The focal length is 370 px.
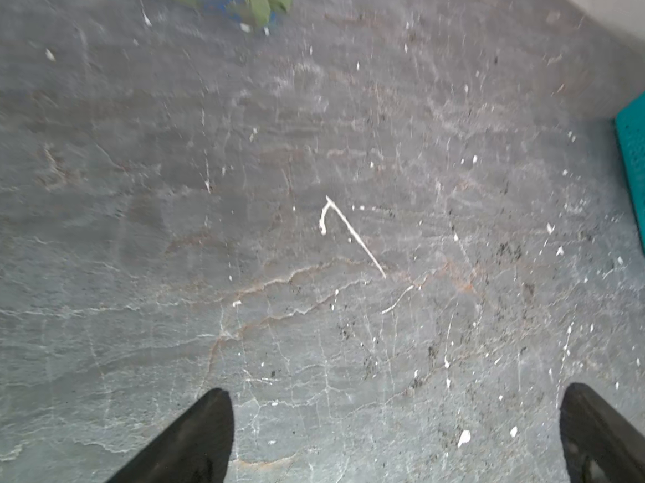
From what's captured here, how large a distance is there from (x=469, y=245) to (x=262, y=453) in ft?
0.664

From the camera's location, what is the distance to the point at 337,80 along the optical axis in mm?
283

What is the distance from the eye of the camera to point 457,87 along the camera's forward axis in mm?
329

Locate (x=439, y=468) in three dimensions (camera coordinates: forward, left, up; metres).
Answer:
(0.263, -0.084, -0.148)

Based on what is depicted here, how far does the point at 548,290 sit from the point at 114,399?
336 millimetres

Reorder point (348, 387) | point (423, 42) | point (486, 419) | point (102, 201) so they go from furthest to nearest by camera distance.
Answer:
point (423, 42)
point (486, 419)
point (348, 387)
point (102, 201)

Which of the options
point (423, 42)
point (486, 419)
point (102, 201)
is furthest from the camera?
point (423, 42)

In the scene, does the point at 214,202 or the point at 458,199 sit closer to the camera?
the point at 214,202

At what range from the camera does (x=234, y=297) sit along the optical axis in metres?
0.237

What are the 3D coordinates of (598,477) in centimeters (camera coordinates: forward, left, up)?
(7.3, -5.8, -4.7)

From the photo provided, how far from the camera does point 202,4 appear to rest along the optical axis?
0.256 m

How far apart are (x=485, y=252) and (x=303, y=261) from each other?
16.3 cm

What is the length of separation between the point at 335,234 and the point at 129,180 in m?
0.122

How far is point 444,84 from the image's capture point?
0.322m

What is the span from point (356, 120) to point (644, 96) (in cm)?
39.3

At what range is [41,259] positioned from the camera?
8.34 inches

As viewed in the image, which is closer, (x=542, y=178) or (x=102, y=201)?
(x=102, y=201)

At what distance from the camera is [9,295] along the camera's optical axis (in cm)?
20.7

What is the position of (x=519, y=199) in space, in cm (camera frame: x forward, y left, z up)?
(33.4, -19.5, 3.8)

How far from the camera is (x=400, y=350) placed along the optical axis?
0.267 m

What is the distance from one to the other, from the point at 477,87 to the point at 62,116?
320 millimetres

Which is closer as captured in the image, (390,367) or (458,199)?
(390,367)

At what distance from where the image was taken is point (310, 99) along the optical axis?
0.273 metres
